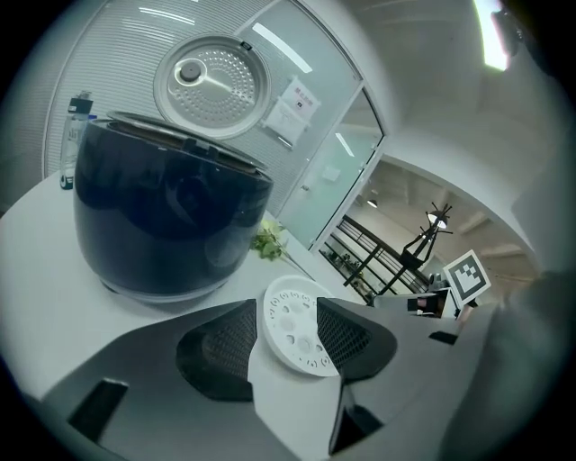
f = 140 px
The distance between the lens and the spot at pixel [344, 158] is 1.9 m.
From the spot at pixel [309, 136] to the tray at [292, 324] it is 1.3 m.
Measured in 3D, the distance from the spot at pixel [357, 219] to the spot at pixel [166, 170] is 5.2 m.
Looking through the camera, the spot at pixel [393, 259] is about 1.5 m away.
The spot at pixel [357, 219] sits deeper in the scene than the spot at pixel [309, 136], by 3.5 m.
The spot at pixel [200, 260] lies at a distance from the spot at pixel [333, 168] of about 2.3 m.
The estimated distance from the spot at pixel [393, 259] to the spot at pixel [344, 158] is 1.6 m.
